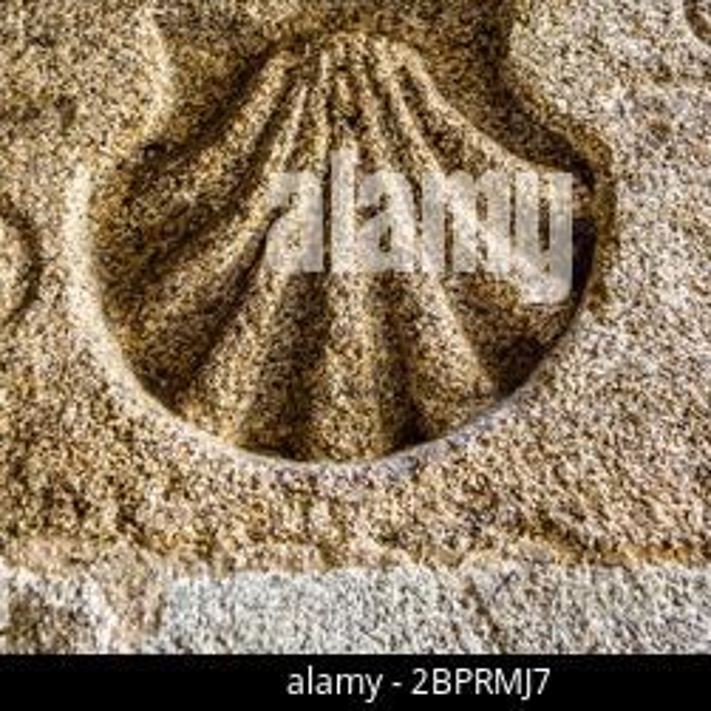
I need to know: is the carved scallop shell over 30 cm from the camera? Yes or no?

yes

What's the range from the camera to pixel (692, 24) in cm?

approximately 80.1 cm

I'd like the distance from the camera to pixel (618, 196). Give it in cm.

approximately 77.7 cm

distance camera pixel (567, 202)
Give it in cm.

approximately 78.4 cm

Quick one: depth of pixel (406, 35) in cm?

approximately 81.3 cm

